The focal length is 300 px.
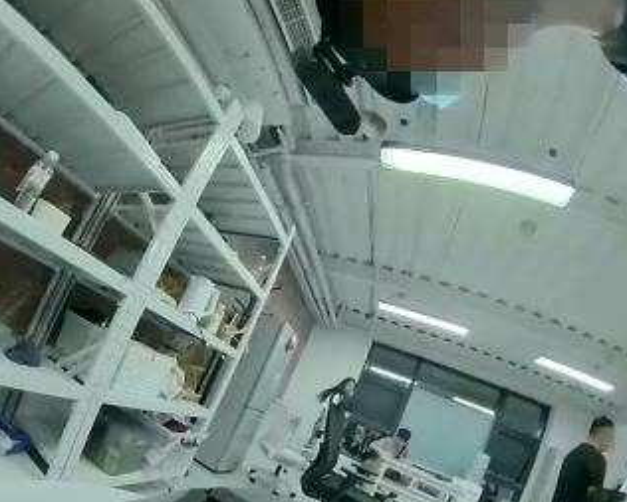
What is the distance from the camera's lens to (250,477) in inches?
90.80

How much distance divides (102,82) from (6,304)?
1.182 metres

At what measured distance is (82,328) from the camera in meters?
1.059

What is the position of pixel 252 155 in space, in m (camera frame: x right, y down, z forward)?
(-0.444, -0.770, 2.429)

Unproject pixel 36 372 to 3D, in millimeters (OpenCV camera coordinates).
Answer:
(-834, 338, 600)

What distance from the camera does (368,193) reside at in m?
3.034

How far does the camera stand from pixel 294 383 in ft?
16.582

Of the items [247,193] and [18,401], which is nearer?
[18,401]

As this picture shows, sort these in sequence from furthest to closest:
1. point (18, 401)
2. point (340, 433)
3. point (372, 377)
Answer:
point (372, 377) → point (340, 433) → point (18, 401)

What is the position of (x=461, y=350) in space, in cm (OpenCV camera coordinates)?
(269.4, 158.4, 528.9)

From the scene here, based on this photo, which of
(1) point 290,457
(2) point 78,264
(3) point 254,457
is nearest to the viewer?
(2) point 78,264

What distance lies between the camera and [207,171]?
1255mm

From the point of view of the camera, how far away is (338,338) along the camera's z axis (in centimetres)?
549.3

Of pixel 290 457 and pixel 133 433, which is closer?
pixel 133 433

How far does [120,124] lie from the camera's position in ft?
2.653

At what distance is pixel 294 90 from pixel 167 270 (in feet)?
4.801

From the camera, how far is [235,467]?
2.289m

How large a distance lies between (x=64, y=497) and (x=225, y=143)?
55.43 inches

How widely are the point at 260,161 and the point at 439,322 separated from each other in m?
2.904

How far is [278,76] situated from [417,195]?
1.569 metres

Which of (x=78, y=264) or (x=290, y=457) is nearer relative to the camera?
(x=78, y=264)

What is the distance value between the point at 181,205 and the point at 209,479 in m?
2.090

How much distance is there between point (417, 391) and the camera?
5076 millimetres
